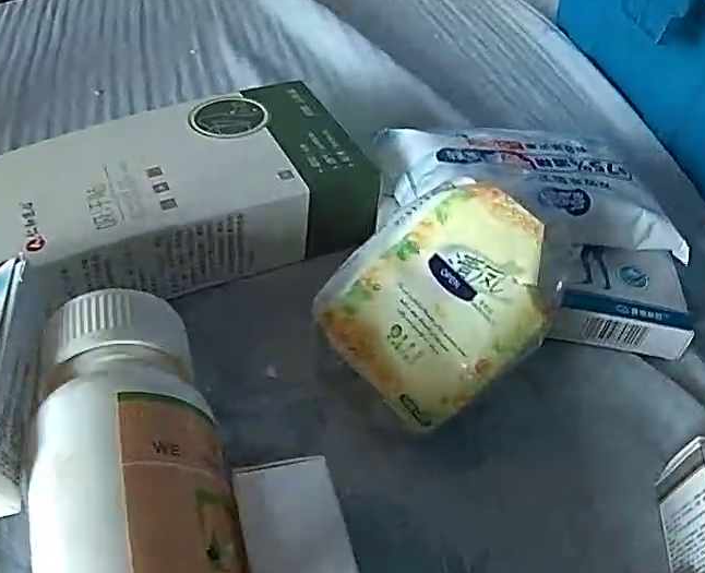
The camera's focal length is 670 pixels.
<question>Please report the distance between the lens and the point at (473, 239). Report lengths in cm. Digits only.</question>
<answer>20.7</answer>
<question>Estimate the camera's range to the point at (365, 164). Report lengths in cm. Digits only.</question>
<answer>24.5</answer>
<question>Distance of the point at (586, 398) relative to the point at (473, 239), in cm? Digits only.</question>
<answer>7.3</answer>
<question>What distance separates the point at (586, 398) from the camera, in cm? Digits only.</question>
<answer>22.6</answer>
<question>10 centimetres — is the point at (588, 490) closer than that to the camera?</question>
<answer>no</answer>
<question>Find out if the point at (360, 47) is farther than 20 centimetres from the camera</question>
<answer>yes</answer>
